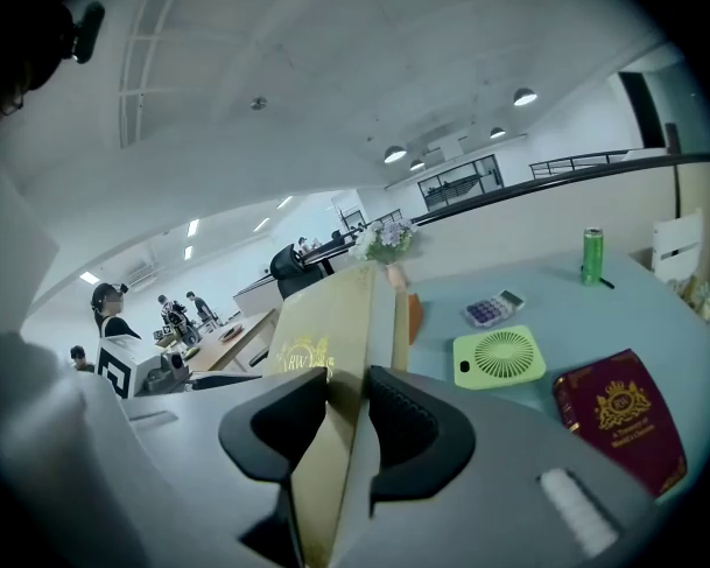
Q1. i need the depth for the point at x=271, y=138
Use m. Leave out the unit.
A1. 2.34

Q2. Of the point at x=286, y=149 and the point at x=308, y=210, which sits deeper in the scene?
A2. point at x=308, y=210

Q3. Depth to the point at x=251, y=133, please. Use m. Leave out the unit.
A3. 2.05

